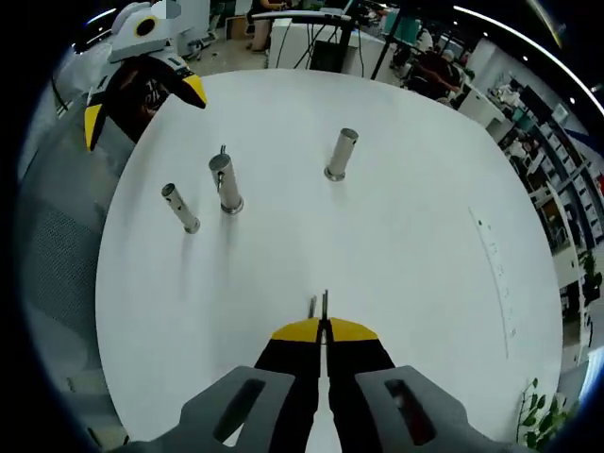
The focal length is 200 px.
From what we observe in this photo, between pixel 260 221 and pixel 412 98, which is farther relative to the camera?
pixel 412 98

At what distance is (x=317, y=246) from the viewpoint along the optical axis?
0.197 m

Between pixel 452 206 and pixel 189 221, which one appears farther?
pixel 452 206

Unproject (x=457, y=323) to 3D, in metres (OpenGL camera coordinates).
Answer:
(0.177, -0.113, -0.181)

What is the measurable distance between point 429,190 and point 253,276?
0.892 feet

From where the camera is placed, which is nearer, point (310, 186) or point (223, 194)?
point (223, 194)

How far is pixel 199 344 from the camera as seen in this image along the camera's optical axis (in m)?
0.136

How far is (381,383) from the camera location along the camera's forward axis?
48 mm

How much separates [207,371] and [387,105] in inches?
21.73

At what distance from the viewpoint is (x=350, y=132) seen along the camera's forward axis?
18.8 cm

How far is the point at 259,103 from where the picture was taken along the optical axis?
0.296m

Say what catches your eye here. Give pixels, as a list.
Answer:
- cotter pin (324,303)

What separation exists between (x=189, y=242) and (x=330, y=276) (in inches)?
5.75

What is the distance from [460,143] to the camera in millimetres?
385

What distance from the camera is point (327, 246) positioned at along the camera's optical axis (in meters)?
0.199

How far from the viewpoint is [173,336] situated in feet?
0.434

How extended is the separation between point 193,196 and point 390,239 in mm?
229

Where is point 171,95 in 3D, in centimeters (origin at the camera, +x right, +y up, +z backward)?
(-33.0, 31.4, -29.4)
